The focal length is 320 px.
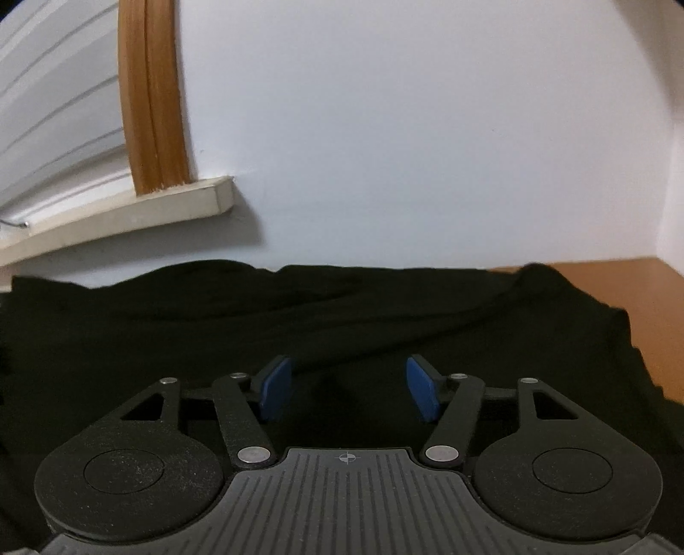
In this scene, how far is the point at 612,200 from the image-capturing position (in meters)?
0.28

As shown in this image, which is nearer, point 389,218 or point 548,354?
point 548,354

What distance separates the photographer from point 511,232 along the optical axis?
30.5 centimetres

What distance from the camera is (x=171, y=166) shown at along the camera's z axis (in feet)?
0.83

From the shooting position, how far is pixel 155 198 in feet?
0.81

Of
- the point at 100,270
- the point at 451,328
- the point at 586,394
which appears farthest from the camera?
the point at 100,270

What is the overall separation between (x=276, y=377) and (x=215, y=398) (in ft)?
0.08

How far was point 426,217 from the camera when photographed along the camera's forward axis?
29.8 cm

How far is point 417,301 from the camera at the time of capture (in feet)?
0.82

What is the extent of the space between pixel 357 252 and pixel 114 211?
0.819 feet

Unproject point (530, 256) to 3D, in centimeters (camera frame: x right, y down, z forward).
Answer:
(20.2, -3.8, 31.9)

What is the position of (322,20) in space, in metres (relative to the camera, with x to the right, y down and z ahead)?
(-0.024, -0.234, 0.204)

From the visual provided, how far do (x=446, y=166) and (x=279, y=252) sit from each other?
18.2 cm

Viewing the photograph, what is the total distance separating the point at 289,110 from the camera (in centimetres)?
24.6

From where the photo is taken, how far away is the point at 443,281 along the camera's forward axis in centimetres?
27.6

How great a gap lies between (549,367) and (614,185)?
26.8 centimetres

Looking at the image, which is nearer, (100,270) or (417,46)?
(417,46)

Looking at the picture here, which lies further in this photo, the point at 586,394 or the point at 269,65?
the point at 269,65

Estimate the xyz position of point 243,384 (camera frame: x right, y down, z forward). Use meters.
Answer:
(-0.032, 0.028, 0.090)

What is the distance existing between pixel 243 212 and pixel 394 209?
0.14m

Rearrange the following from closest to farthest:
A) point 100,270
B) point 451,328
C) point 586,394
point 586,394
point 451,328
point 100,270

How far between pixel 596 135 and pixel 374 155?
0.26m

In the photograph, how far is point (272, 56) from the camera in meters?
0.22
